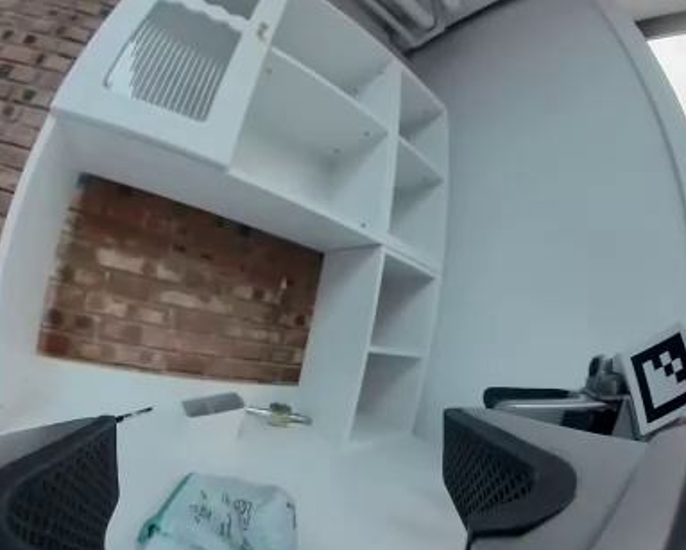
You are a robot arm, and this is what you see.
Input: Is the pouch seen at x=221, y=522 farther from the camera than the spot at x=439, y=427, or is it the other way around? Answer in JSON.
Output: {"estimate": "spot at x=439, y=427"}
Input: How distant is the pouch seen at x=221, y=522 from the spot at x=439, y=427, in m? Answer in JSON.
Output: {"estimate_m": 0.854}
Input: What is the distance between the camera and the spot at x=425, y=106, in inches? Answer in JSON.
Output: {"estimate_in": 37.4}
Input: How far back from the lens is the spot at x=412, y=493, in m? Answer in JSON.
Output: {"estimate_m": 0.446}
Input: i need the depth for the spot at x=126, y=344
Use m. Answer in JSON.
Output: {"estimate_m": 0.520}
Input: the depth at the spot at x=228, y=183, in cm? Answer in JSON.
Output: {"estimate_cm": 45.3}
